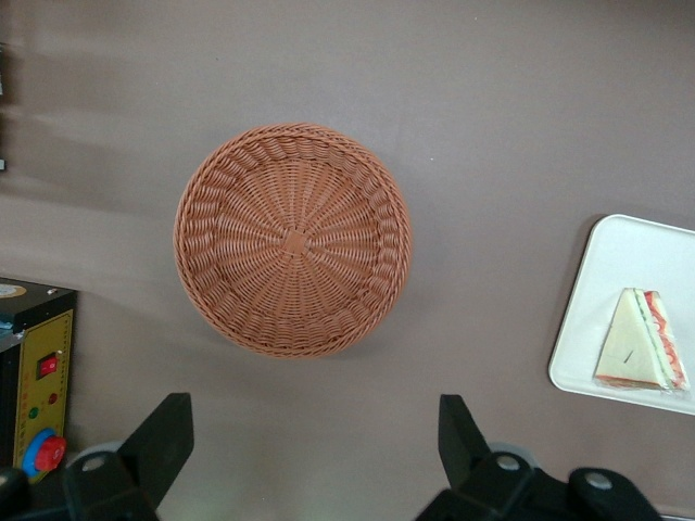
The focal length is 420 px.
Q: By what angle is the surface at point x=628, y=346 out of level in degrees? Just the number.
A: 88
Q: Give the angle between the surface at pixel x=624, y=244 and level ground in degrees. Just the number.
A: 0
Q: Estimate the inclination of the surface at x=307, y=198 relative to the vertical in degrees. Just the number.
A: 87
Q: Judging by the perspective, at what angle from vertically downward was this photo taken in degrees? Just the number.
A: 10
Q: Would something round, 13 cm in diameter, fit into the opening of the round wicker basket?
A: Yes.
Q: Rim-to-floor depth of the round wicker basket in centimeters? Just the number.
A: 4
